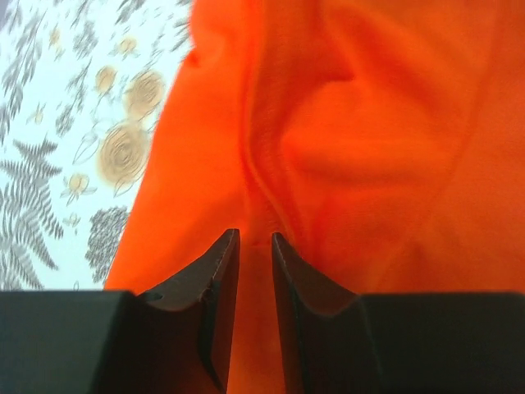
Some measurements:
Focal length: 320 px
Query: Report the distance the orange cloth @ (354, 127) lies ahead of the fingertips along the gripper's heading. (in mm) Tell me briefly.
Result: Approx. 33 millimetres.
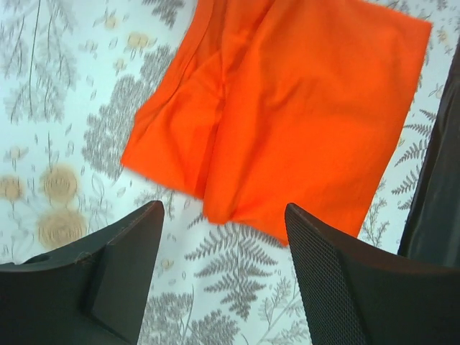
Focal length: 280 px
Query: Report the distance the cloth @ (241, 111) lies ahead of the fingertips along the gripper's heading. (in mm) Tell me briefly.
Result: Approx. 110 millimetres.
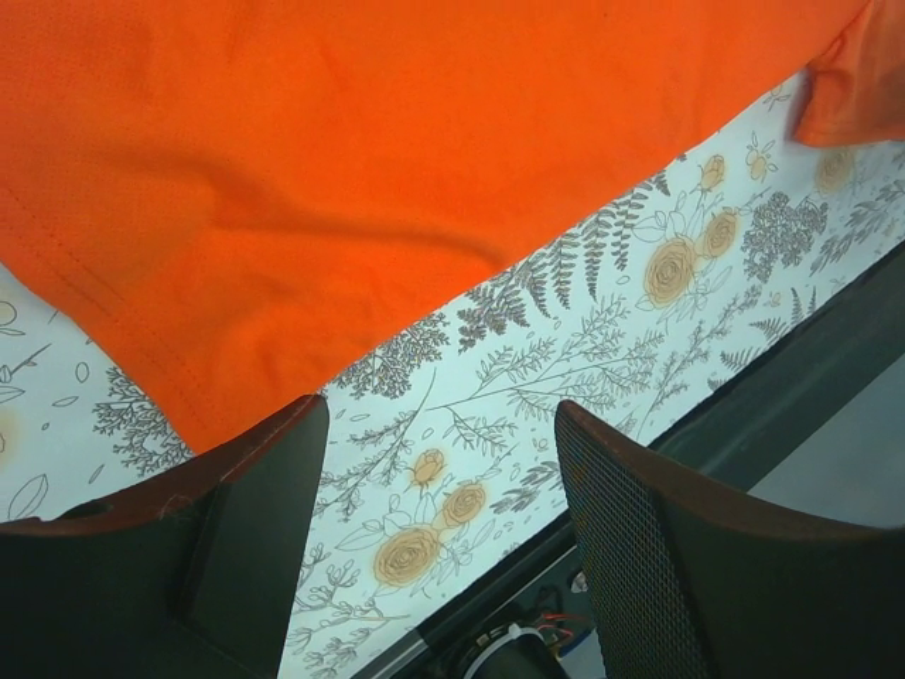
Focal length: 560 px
Query: Report the distance the orange cloth @ (249, 184) lies ahead of the fingertips along the gripper's heading. (in mm) Tell me briefly.
Result: Approx. 82 millimetres.
